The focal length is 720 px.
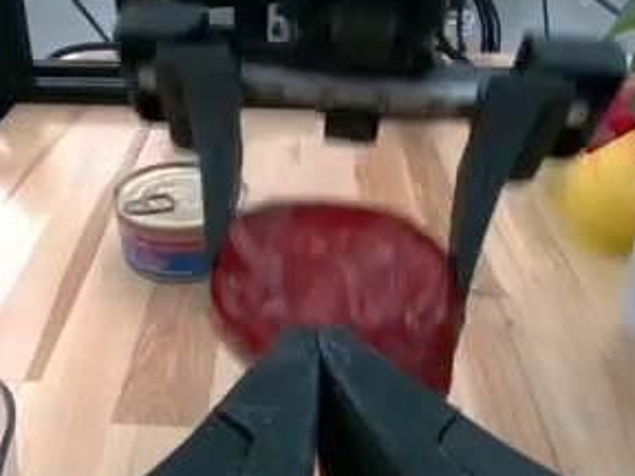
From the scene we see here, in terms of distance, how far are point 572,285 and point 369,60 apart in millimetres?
256

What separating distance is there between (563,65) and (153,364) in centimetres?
24.8

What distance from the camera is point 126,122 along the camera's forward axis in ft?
2.114

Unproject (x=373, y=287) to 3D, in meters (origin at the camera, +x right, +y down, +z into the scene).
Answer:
(0.016, 0.015, 0.219)

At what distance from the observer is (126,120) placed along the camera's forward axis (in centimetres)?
64.9

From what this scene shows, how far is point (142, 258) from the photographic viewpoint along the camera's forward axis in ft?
1.432

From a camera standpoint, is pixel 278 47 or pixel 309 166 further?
pixel 309 166

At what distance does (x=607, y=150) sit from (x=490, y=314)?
5.71 inches

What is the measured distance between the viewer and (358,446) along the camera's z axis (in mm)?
77

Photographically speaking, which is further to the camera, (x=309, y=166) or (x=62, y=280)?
(x=309, y=166)

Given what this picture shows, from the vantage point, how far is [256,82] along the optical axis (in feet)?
0.892

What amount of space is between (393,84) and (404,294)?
0.090 m

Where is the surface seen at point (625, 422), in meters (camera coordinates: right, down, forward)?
(0.148, 0.090, 0.366)

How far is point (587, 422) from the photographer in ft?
1.196

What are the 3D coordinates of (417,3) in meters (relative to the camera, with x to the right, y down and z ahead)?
(0.035, -0.084, 0.260)

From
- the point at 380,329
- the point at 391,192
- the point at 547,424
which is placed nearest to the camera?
the point at 380,329

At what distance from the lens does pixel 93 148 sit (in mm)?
596

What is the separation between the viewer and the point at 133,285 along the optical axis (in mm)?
435

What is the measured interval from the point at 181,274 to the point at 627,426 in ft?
0.833

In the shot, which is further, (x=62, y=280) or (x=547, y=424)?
(x=62, y=280)

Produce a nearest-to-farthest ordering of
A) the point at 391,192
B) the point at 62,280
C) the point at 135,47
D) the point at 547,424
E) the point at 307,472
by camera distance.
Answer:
the point at 307,472, the point at 135,47, the point at 547,424, the point at 62,280, the point at 391,192

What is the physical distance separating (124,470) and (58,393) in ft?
0.210

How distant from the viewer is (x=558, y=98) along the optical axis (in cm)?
24.8
